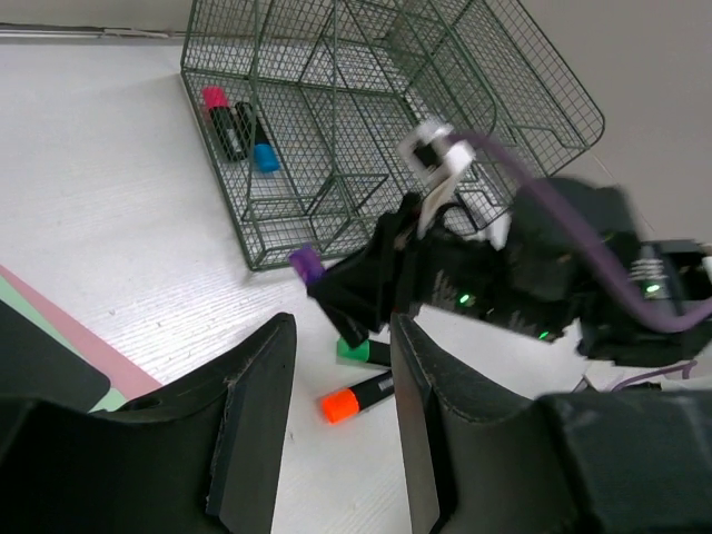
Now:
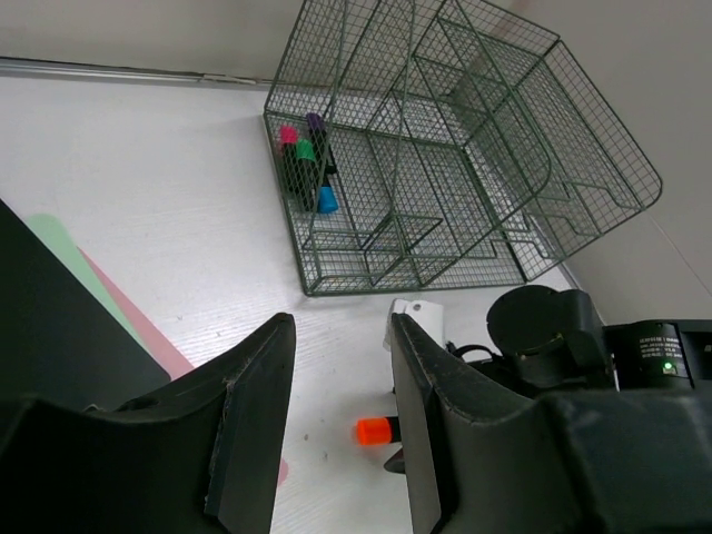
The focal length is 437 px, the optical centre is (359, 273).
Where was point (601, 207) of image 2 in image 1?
[546, 149]
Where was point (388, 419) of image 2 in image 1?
[353, 391]
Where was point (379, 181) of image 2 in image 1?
[318, 139]
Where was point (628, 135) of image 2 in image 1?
[569, 71]
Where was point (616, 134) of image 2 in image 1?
[557, 71]
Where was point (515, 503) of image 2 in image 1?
on the gripper
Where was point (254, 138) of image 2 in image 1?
[173, 101]
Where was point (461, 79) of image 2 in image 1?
[395, 20]
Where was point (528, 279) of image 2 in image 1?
[479, 228]
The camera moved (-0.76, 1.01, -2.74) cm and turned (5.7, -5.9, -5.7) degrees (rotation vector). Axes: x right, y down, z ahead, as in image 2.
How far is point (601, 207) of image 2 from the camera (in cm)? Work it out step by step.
In image 1: (546, 149)
Lens distortion: small
With the camera's turn undone = (546, 149) rotated by (-5.7, 5.9, 5.7) degrees = (607, 211)
Shift in x = 607 - 601 = 6 px, too small to triangulate
Estimated depth ≈ 76.0 cm
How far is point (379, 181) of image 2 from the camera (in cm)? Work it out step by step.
In image 1: (318, 139)
Lens distortion: small
With the camera's turn undone = (318, 139) rotated by (-5.7, 5.9, 5.7) degrees = (375, 184)
Shift in x = 375 - 379 = -4 px, too small to triangulate
Estimated depth ≈ 67.6 cm
